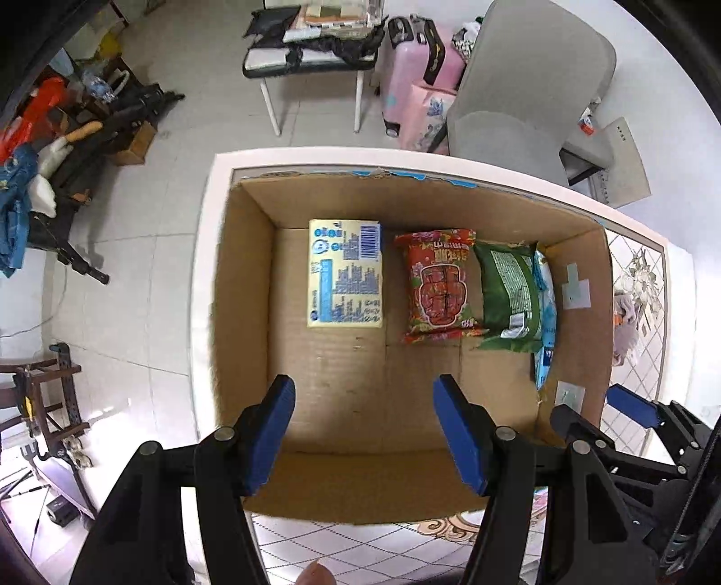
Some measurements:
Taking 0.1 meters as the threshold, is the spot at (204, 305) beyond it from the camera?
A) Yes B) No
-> A) Yes
